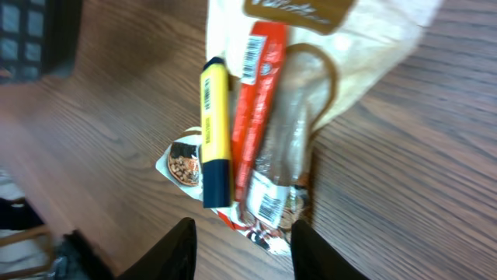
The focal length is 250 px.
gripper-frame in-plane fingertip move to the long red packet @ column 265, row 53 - right: 0.012 meters, up: 0.054 meters
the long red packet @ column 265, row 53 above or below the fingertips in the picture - above
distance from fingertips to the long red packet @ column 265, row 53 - 0.113 meters
